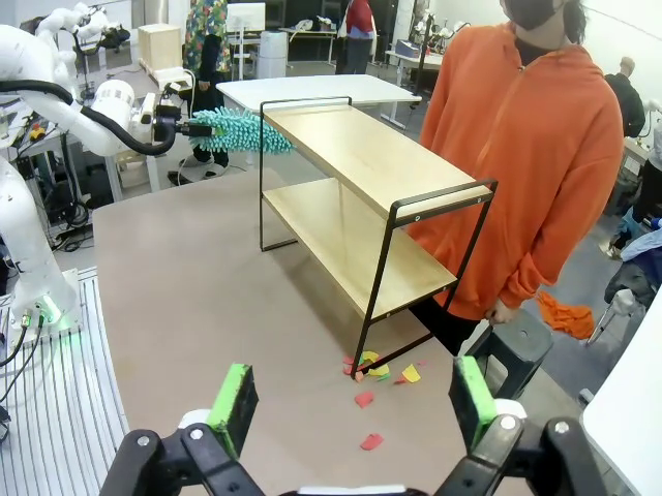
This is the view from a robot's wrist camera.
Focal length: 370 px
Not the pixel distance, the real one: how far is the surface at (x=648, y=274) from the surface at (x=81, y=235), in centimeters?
350.8
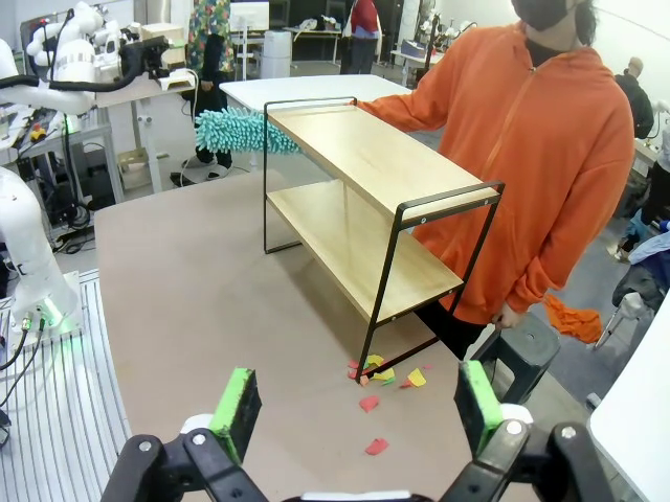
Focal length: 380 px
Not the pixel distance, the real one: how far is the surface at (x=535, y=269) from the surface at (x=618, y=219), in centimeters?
367.3
